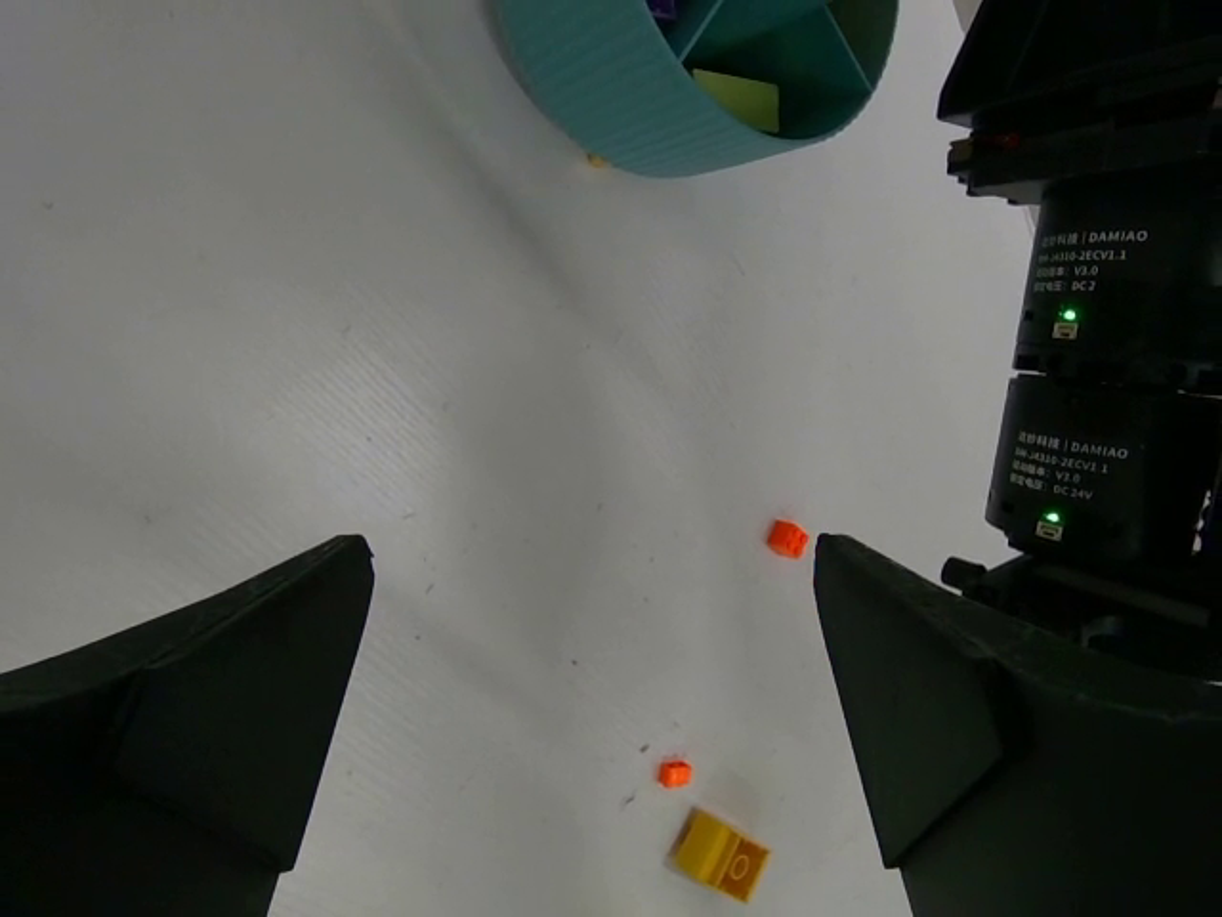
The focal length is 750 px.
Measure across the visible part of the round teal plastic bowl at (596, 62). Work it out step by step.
Actual span ≈ 13.7 cm
Edge pixels: (526, 88), (873, 88)
Span in pixels = 873 - 526 = 347 px
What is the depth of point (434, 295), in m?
0.291
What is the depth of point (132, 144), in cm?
22.7
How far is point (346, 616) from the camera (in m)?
0.140
